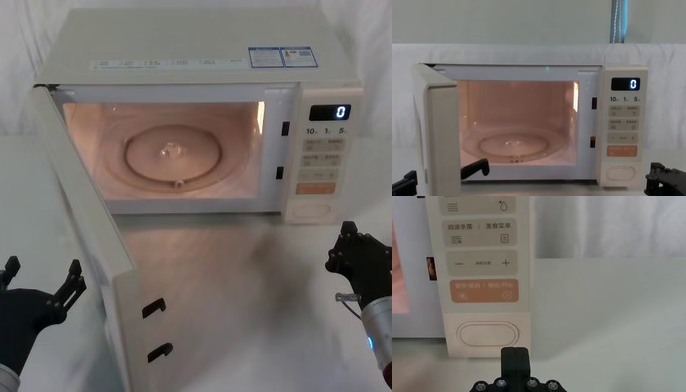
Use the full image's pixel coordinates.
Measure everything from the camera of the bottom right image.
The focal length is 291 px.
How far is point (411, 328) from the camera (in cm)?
30.2
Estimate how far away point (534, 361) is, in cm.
29.3
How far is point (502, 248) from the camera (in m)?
0.23
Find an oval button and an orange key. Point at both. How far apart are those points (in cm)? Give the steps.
Oval button: at (487, 334), depth ≈ 27.0 cm
Orange key: at (484, 290), depth ≈ 25.1 cm
Difference across the image ≈ 4.4 cm
Depth difference = 27.0 − 25.1 = 1.9 cm
Distance = √(difference across the image² + depth difference²) = √(4.4² + 1.9²) = 4.8 cm
